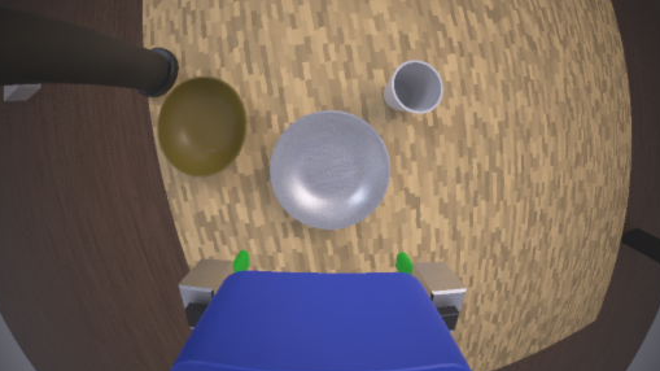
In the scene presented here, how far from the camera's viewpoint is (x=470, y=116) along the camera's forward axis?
1.398 feet

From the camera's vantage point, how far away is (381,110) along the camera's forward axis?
1.390 feet

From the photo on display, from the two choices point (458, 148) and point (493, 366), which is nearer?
point (458, 148)

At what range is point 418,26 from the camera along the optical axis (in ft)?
1.294

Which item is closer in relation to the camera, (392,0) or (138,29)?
(392,0)

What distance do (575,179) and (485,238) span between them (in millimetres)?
280

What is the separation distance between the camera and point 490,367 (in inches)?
21.98

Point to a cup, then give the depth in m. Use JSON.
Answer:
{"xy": [414, 87], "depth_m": 0.398}

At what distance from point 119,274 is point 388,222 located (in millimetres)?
1569

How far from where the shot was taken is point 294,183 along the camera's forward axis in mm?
435

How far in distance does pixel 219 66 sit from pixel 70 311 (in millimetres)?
2319

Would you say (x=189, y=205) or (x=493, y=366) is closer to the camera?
(x=189, y=205)

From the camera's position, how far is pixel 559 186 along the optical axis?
0.455 metres

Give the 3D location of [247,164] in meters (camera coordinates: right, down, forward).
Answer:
(-0.135, -0.036, 0.436)

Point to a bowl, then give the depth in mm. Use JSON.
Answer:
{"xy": [330, 169], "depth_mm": 437}

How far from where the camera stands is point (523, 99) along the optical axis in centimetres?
41.9

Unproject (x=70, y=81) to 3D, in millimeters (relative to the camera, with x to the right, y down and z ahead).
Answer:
(-281, -121, 191)

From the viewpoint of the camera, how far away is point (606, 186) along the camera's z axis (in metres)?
0.458

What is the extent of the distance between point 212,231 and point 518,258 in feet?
2.048
